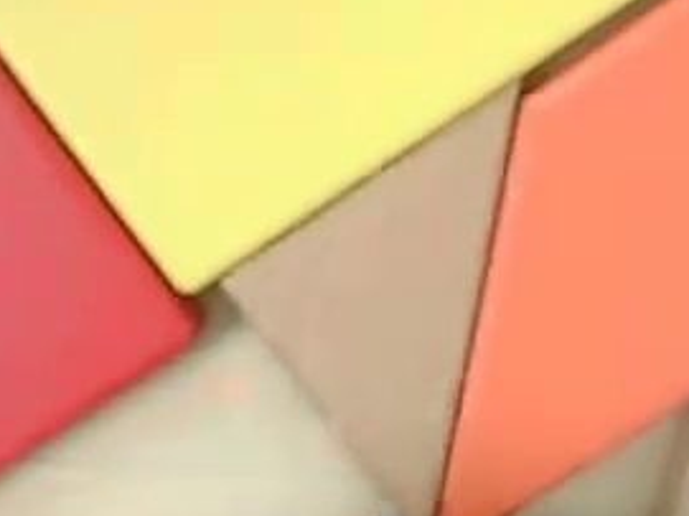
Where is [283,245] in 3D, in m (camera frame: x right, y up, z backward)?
(-0.006, 0.001, -0.112)

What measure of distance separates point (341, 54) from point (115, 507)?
0.054 metres

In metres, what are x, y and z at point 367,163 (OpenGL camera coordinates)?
(0.002, 0.009, -0.111)

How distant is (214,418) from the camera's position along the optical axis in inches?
4.84

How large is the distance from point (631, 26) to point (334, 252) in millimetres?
36

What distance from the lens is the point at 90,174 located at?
113 mm

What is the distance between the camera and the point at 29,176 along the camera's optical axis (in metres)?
0.111

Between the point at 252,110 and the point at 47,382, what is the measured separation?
0.033 m

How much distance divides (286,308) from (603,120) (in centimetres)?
3.6

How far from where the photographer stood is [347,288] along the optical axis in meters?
0.113

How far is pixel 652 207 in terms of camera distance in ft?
0.368

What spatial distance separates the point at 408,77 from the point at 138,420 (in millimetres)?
46

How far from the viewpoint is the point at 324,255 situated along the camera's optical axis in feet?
0.369

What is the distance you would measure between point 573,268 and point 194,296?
3.9 centimetres

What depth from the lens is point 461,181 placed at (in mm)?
111

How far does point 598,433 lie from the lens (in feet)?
0.380

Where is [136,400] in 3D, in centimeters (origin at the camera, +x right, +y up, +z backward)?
(-2.2, -1.5, -12.3)

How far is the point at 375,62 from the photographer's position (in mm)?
109
